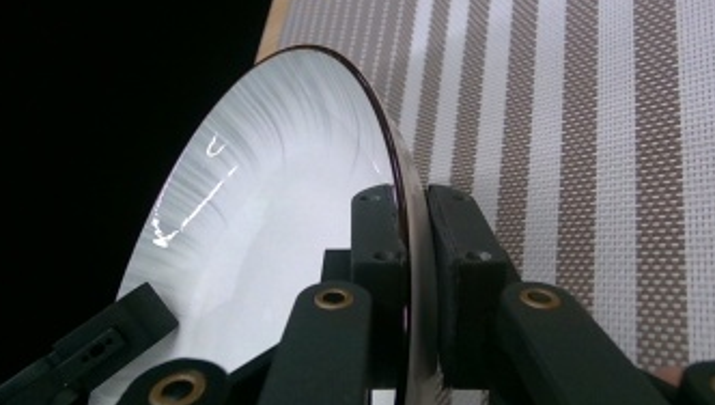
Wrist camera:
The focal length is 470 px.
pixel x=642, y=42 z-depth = 140 millimeters
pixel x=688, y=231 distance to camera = 116 millimeters
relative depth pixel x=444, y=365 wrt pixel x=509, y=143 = -88 millimeters
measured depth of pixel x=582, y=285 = 132 millimeters
